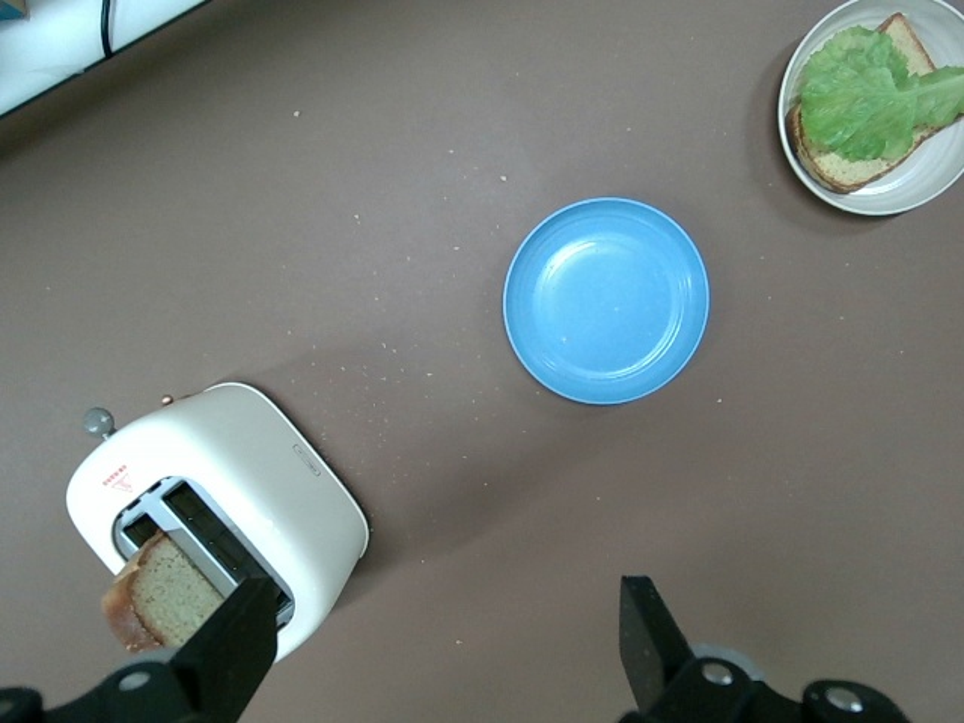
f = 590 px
the blue plate breadth - 20 cm.
line length the green lettuce leaf located at x=862, y=101 to the blue plate located at x=607, y=286 - 28 cm.
deeper object, the green lettuce leaf located at x=862, y=101 vs the toaster - The green lettuce leaf.
